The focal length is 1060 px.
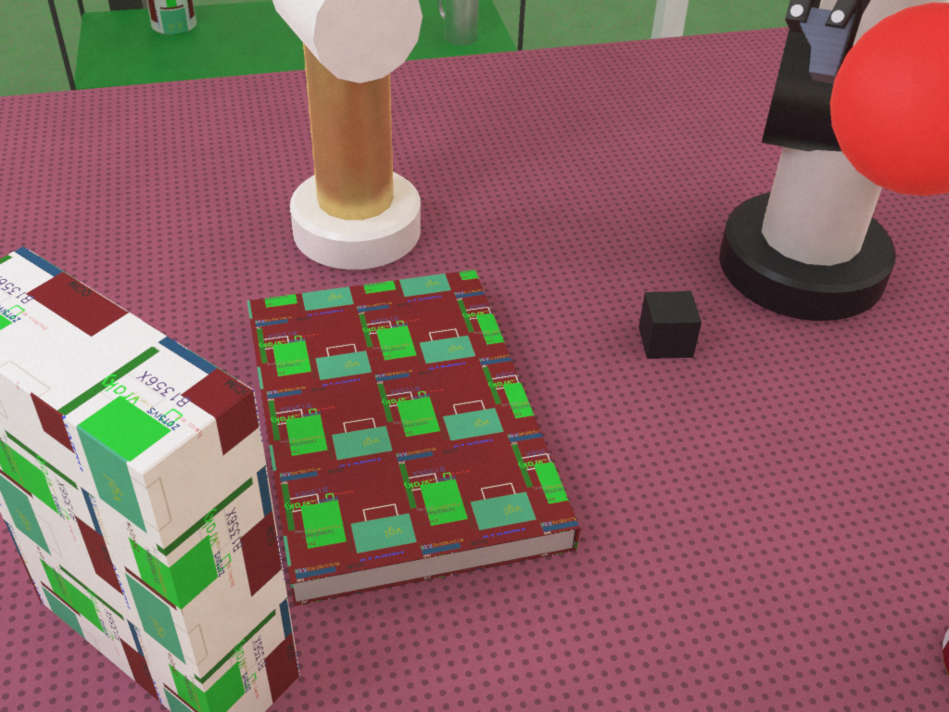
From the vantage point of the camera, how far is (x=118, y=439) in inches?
15.82

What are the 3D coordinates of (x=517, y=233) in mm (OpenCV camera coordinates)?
(35, -101, 871)

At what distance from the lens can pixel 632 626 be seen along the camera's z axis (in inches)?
23.75

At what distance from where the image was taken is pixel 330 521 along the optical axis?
2.045 feet

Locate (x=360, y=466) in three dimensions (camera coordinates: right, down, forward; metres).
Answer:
(-0.070, 0.068, 0.655)

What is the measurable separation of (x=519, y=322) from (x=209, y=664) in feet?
1.239

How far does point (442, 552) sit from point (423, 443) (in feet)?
0.277

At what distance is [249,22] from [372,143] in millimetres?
1517

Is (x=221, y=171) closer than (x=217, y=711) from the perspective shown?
No

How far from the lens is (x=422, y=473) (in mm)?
652

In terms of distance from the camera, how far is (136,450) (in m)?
0.398

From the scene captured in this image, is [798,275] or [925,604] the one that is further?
[798,275]

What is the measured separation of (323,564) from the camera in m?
0.601

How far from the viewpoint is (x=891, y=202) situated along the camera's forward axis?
919 millimetres

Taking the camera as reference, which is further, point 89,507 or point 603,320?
point 603,320

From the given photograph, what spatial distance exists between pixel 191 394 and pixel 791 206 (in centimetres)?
51.1

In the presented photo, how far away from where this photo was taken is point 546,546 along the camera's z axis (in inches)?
24.92
